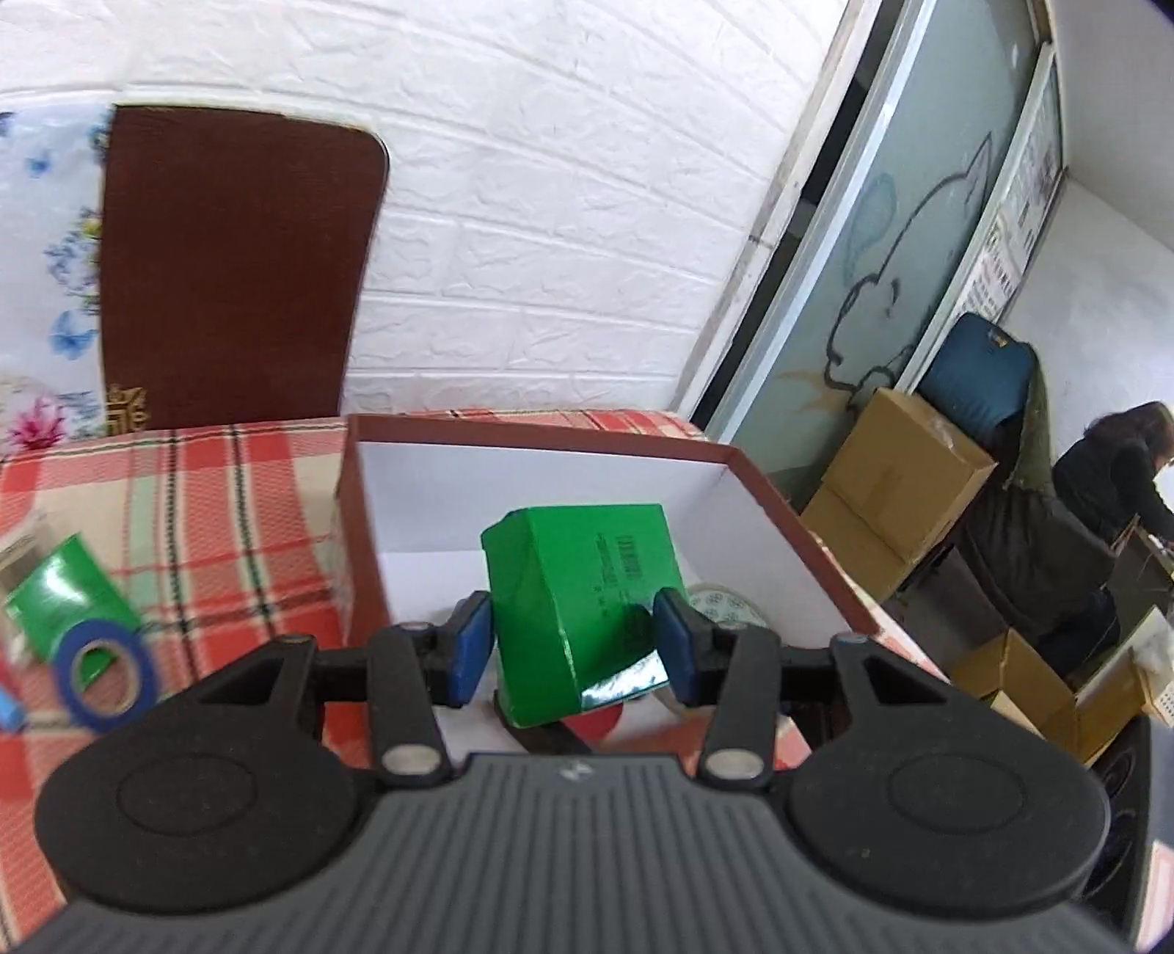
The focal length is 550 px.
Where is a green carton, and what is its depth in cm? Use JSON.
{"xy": [579, 601], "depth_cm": 14.2}
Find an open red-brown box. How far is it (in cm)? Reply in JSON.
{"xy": [792, 521], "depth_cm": 36.6}
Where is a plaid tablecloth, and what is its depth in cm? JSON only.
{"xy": [190, 500], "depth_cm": 30.0}
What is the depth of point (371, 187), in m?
0.345
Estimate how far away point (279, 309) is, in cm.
35.7
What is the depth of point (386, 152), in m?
0.333
